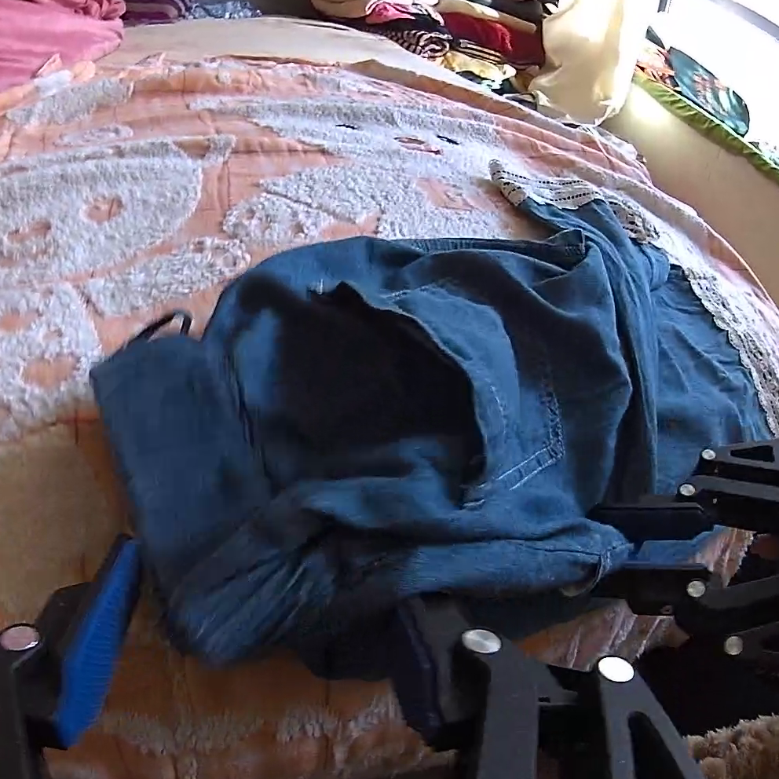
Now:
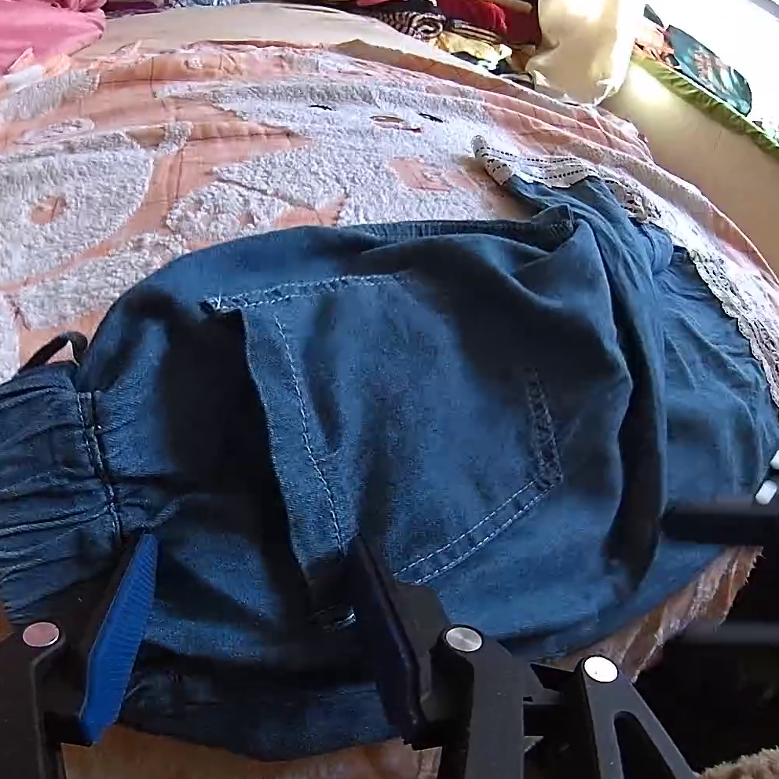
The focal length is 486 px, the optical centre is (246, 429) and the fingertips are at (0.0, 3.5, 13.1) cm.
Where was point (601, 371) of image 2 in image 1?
[605, 374]
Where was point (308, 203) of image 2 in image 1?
[349, 217]
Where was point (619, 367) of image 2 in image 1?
[621, 372]
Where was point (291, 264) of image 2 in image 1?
[360, 269]
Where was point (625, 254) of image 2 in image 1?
[626, 273]
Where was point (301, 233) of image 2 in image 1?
[363, 242]
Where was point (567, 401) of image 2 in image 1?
[575, 400]
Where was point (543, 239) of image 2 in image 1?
[560, 258]
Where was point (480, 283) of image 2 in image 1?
[506, 295]
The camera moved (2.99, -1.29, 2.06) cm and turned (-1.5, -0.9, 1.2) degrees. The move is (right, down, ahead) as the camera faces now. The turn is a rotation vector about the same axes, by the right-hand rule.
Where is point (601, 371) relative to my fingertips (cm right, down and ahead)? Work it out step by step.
In image 1: (605, 374)
Lens distortion: too large to triangulate
Depth ≈ 15.7 cm
Right of the camera ≈ 14.3 cm
Down from the camera ≈ -2.4 cm
From the fingertips = (right, down, depth) - fingertips = (14.3, -2.4, 15.7) - (0.0, 3.5, 13.1) = (14.3, -5.9, 2.6) cm
Between the fingers? no
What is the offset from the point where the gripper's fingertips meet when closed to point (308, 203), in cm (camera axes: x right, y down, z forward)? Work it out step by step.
In image 1: (349, 217)
Lens distortion: too large to triangulate
Depth ≈ 24.6 cm
Right of the camera ≈ 3.4 cm
Down from the camera ≈ -12.5 cm
From the fingertips = (right, down, depth) - fingertips = (3.4, -12.5, 24.6) - (0.0, 3.5, 13.1) = (3.4, -16.0, 11.5) cm
Between the fingers? no
